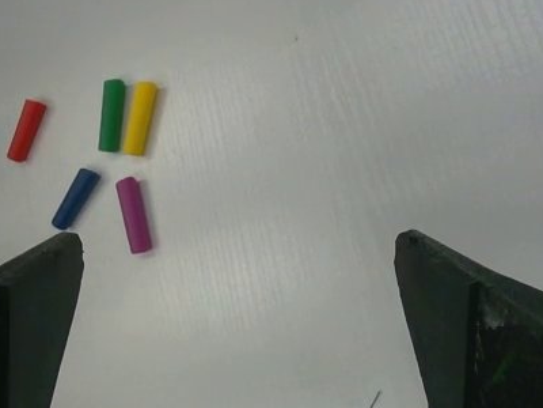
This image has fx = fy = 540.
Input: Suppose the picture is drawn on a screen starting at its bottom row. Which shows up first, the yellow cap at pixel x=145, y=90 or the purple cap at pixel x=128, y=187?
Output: the purple cap
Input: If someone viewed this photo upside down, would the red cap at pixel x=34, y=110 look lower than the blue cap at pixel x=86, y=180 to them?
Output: yes
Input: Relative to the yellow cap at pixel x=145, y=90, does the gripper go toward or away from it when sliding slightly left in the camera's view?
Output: toward
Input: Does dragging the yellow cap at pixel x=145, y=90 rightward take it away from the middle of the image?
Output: no
